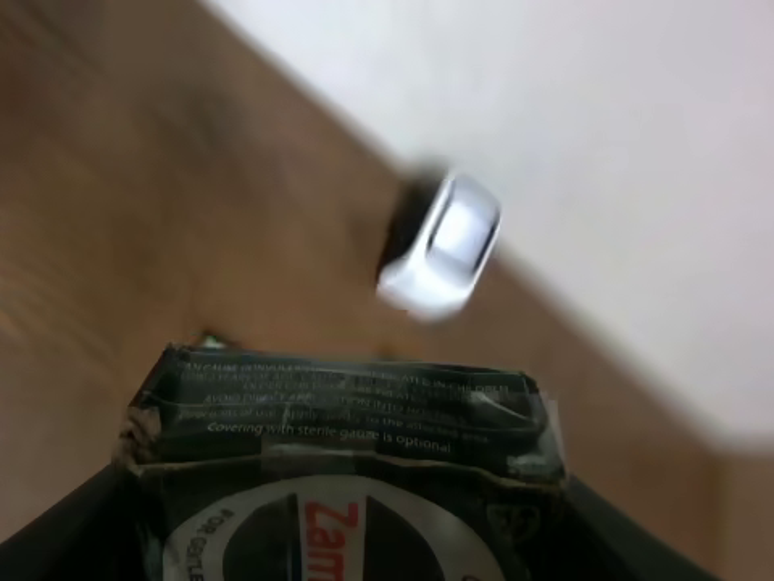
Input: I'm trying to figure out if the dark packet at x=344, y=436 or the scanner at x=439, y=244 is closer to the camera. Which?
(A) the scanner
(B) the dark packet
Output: (B) the dark packet
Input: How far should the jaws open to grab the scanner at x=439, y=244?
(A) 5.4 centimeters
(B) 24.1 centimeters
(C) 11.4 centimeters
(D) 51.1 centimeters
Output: (C) 11.4 centimeters
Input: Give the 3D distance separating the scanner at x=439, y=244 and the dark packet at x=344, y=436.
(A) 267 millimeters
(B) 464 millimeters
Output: (B) 464 millimeters
